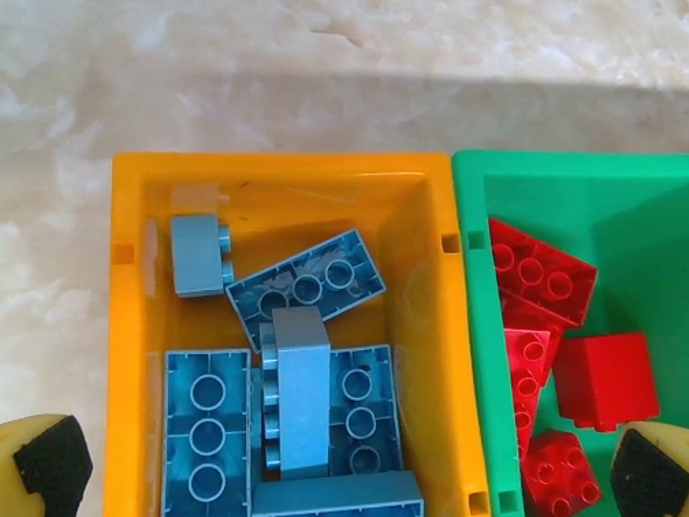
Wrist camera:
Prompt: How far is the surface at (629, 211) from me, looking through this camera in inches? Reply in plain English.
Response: The surface at (629, 211) is at a depth of 10.3 inches.

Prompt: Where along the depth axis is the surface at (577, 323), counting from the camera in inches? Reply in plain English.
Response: As far as I can tell, the surface at (577, 323) is 10.0 inches from the camera.

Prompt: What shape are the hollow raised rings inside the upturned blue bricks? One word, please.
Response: Round

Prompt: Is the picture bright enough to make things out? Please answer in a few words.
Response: Yes, it's well lit.

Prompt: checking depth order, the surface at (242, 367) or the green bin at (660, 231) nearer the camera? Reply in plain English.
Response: Between the surface at (242, 367) and the green bin at (660, 231), the one closer to the camera is the surface at (242, 367).

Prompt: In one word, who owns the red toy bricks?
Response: Unknown

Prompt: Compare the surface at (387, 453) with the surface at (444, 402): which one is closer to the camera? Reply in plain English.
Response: For the surface at (387, 453) versus the surface at (444, 402), closer to the camera is the surface at (444, 402).

